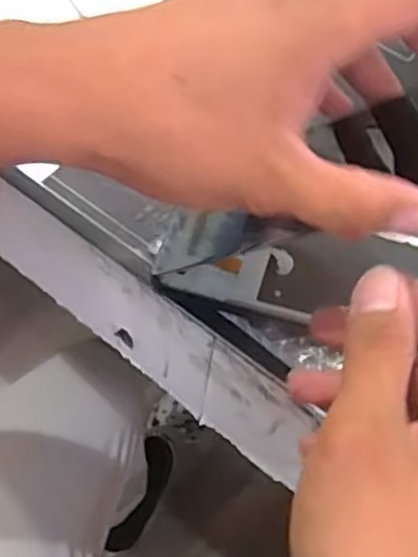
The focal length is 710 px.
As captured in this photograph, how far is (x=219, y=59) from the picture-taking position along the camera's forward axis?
22.4cm

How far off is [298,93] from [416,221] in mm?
61

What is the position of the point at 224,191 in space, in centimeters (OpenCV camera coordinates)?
(0.6, -2.8, 23.5)

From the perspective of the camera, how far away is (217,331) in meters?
0.356

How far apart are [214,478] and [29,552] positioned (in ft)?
1.992

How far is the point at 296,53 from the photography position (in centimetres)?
22.8

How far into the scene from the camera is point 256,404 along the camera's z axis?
0.384 m

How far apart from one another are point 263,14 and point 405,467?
14.6 cm

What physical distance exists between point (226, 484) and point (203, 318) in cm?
78.6

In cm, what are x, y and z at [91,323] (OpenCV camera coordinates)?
(-7.7, 3.0, 47.2)

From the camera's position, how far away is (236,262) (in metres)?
0.362

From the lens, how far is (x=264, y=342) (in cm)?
34.9

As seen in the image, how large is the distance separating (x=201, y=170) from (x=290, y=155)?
1.14 inches

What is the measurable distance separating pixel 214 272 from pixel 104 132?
141 millimetres

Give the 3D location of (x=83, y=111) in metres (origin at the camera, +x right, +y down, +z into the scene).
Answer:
(-0.038, -0.051, 0.224)

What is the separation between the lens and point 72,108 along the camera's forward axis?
0.224m

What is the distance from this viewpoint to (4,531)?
0.498 metres

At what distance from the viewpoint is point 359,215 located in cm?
23.4
